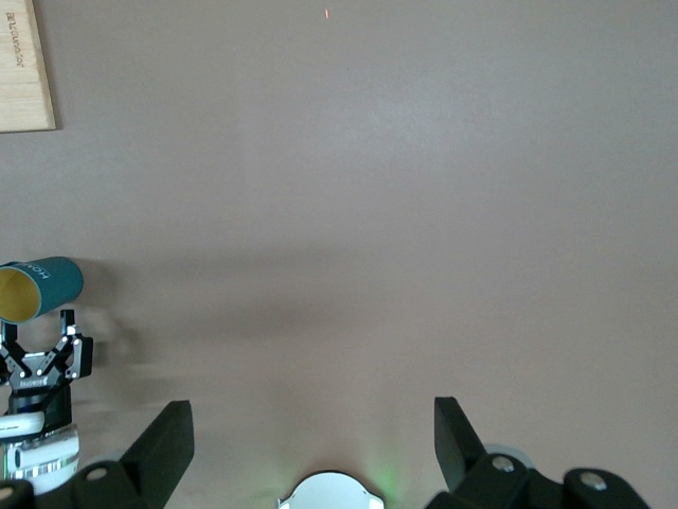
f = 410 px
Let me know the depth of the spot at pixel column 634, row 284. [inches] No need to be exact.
~25 inches.
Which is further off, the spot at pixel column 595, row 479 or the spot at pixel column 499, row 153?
The spot at pixel column 499, row 153.
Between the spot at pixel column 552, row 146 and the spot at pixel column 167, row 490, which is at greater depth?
The spot at pixel column 552, row 146.
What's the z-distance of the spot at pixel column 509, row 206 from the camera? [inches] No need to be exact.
~24 inches.
